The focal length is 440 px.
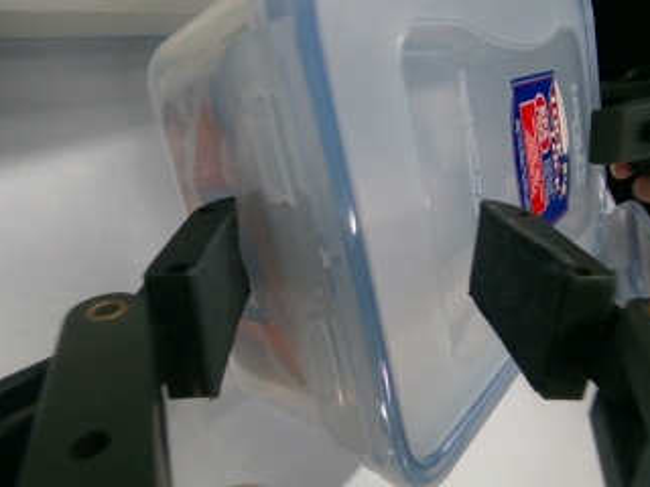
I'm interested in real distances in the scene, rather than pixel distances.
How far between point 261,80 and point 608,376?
0.08m

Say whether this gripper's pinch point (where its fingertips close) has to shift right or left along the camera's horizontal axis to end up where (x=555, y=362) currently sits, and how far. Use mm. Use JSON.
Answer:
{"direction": "right", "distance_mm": 36}

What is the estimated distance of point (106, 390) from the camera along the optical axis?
0.179 ft

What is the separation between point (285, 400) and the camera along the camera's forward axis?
0.13m

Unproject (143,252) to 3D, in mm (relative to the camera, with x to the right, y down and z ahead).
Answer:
(-57, 3, 139)

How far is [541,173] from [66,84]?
174mm

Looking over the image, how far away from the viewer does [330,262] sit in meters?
0.09

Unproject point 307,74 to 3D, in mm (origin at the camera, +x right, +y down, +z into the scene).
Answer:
(-3, -31, 82)

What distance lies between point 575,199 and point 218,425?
180mm

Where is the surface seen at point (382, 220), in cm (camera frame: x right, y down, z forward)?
(1.4, -0.6, 10.7)

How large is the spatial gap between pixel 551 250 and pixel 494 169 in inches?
2.88

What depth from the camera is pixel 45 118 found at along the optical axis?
0.13 metres

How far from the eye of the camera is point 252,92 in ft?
0.29

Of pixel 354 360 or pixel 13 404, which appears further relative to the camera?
pixel 354 360

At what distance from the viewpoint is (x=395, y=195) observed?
102mm

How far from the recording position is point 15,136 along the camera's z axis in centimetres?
12.6

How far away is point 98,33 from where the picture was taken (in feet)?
0.48

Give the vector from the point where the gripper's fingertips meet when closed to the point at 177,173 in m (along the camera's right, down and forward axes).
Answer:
(-0.048, -0.015, 0.018)

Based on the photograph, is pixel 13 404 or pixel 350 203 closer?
pixel 13 404

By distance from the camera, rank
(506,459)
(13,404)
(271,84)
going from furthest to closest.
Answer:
(506,459) > (271,84) > (13,404)

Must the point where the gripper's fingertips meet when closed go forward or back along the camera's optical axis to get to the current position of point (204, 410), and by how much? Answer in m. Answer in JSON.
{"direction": "forward", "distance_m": 0.027}

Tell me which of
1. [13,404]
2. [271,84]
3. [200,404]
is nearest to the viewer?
[13,404]

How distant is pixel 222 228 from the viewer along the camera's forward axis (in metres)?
0.09

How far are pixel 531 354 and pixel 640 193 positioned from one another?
0.788 ft

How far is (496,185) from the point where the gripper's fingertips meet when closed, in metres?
0.07

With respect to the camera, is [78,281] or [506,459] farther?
[506,459]
